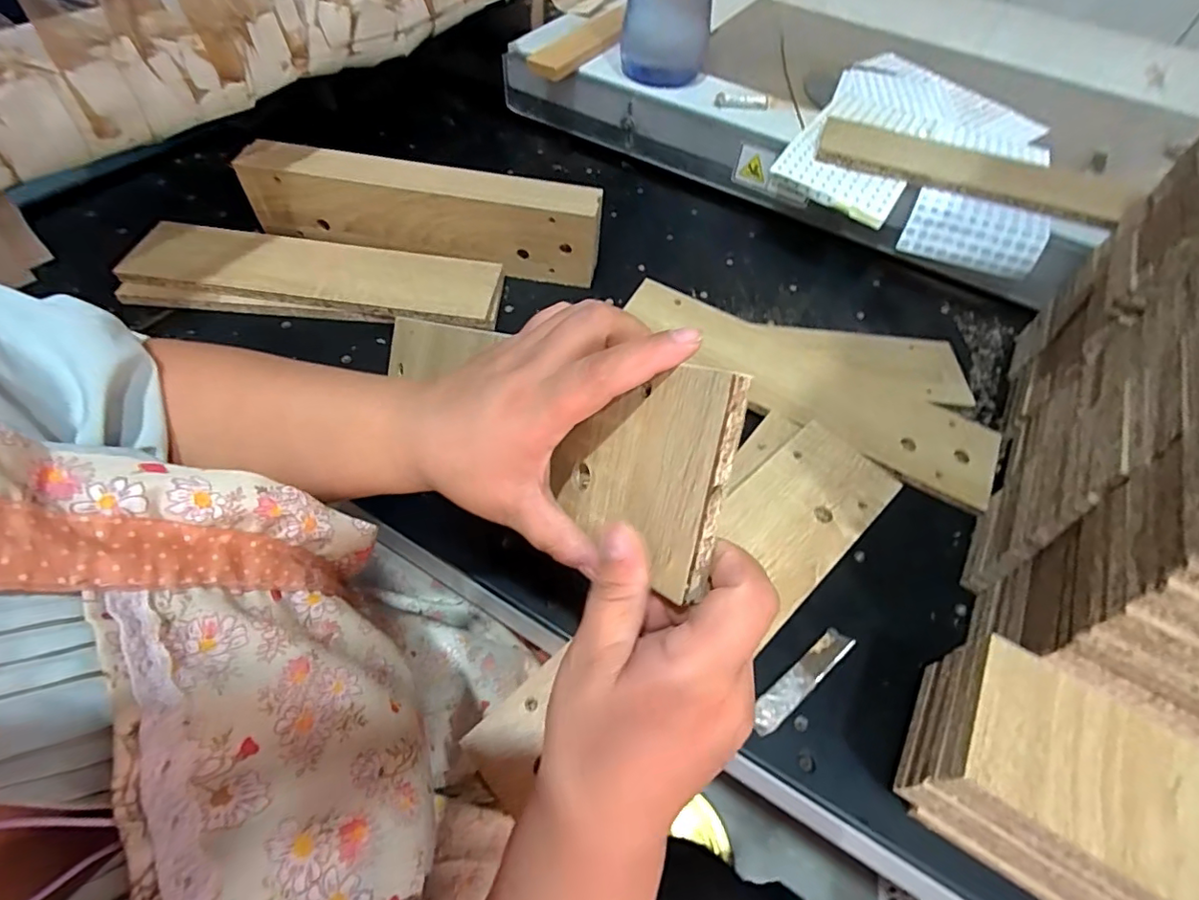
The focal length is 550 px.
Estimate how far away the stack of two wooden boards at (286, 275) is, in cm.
58.2
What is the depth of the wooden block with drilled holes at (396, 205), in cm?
60.9
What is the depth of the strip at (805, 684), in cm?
39.9
